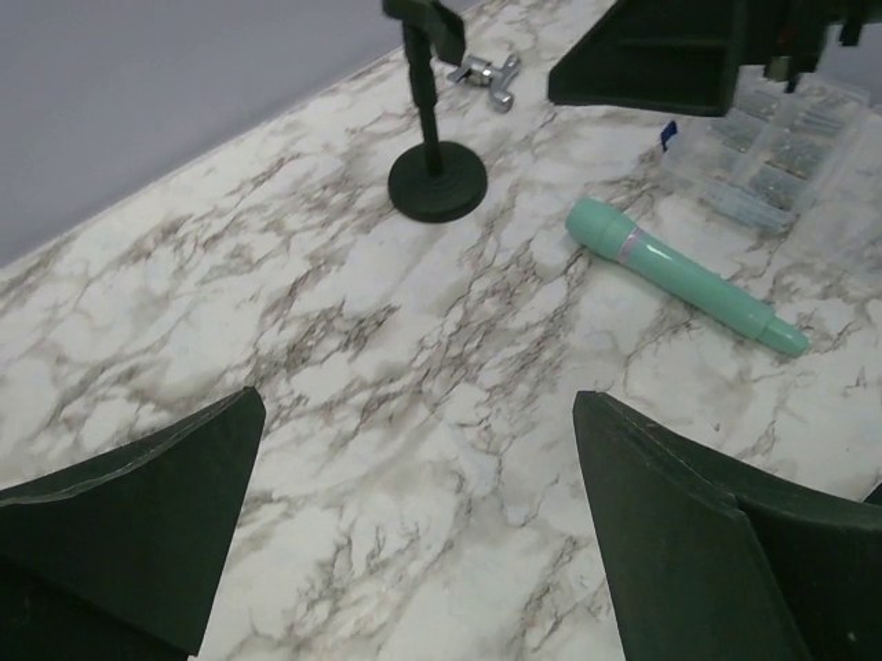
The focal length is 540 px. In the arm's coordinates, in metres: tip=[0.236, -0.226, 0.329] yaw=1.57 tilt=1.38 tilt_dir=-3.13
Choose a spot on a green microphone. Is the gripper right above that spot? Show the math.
Green microphone: at (598, 226)
Spot straight below the gripper: (457, 552)
Error right in the image: about 0.138 m
Error up in the image: about 0.278 m
Image right, in the arm's axes = (cos(yaw), sin(yaw)) = (cos(1.57), sin(1.57)) = (0.001, 1.000)
Image up, in the arm's axes = (-sin(yaw), cos(yaw)) = (-1.000, 0.001)
Move = error right * image right + error up * image up = 0.138 * (0.001, 1.000) + 0.278 * (-1.000, 0.001) = (-0.278, 0.138) m
Target = tip + move = (0.236, -0.226) + (-0.278, 0.138) = (-0.042, -0.088) m
Distance to move = sqrt((-0.278)^2 + 0.138^2) = 0.310 m
Lined up (within 0.02 m)? 0.310 >= 0.02, so no
